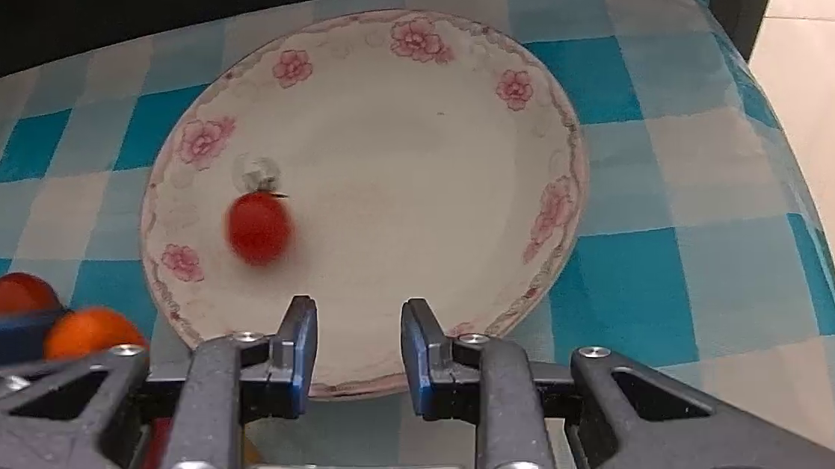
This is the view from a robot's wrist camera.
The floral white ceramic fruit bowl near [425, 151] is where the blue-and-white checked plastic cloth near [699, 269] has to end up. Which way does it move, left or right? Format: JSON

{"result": "left"}

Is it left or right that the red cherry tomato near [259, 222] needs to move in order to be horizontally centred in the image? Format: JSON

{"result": "right"}

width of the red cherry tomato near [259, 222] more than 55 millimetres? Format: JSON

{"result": false}

